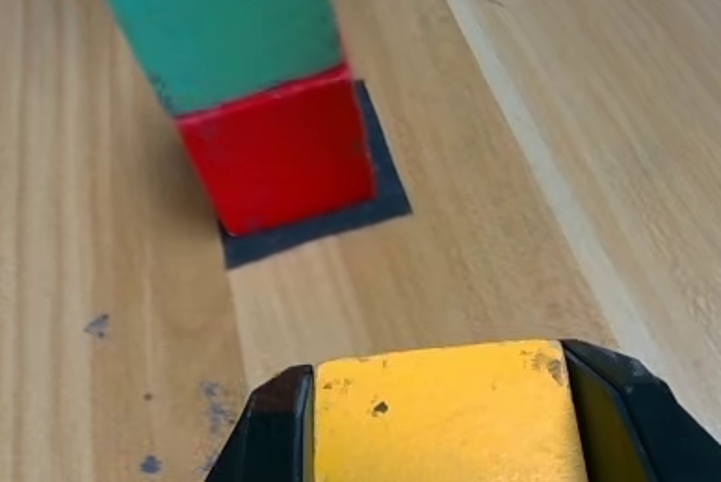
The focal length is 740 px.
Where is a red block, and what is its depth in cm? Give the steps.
Pixel: (279, 157)
Edge pixels: (203, 181), (362, 130)
Size in pixels = √((362 − 203)² + (181 − 130)²) = 167 px
True size ≈ 4.0 cm
Distance from the camera = focal length × true size / size in pixels = 740 × 4.0 / 167 = 17.7 cm
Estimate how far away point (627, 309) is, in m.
0.161
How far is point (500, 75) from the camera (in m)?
0.207
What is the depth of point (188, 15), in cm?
14.1
